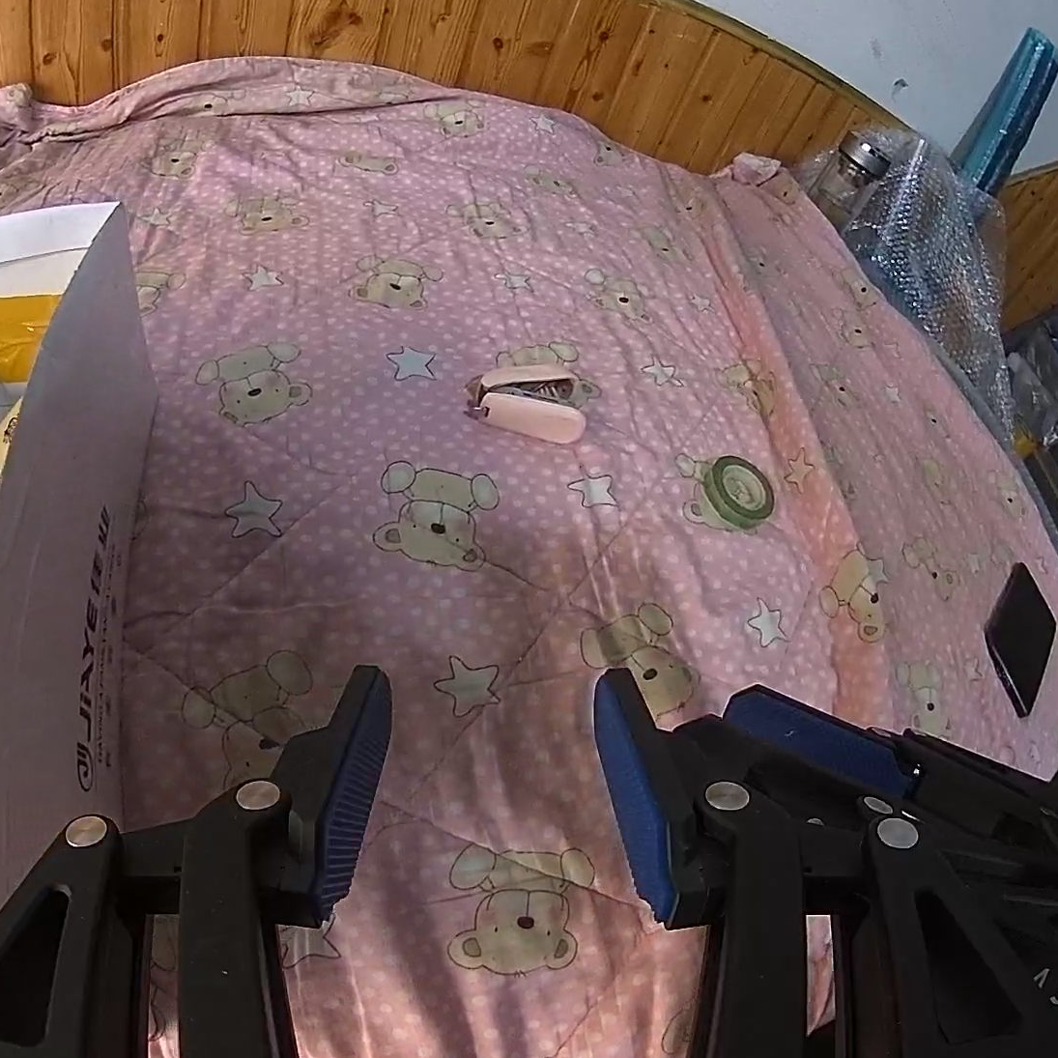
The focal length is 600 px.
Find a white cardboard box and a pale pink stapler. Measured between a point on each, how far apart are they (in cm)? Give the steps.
White cardboard box: pixel (37, 726), depth: about 12.1 cm
Pale pink stapler: pixel (520, 398), depth: about 31.6 cm
Offset across the image: about 18.8 cm
Depth offset = 31.6 - 12.1 = 19.5 cm
Distance = sqrt(offset across the image^2 + depth offset^2) = sqrt(18.8^2 + 19.5^2) = 27.1 cm
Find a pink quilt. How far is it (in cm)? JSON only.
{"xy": [348, 242], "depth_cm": 38.7}
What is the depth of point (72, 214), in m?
0.173
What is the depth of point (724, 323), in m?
0.463
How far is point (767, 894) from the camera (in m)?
0.058
